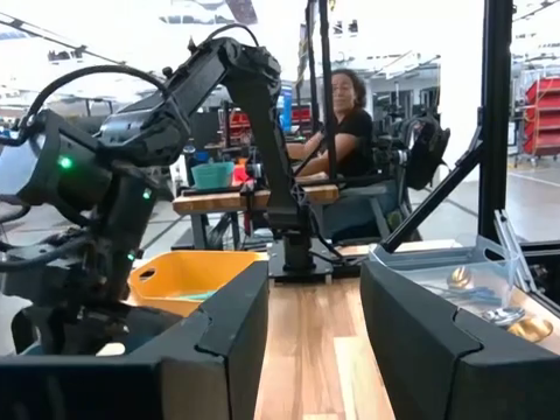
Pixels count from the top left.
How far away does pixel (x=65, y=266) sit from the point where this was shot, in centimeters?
Roughly 30 cm.
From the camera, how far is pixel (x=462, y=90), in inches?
Roughly 177 in.
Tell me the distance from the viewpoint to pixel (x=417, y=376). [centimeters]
Roughly 7 cm.
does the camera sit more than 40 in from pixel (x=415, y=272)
No.
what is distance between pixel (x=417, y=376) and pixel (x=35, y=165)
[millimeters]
Roughly 305 mm.
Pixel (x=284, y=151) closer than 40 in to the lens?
Yes.
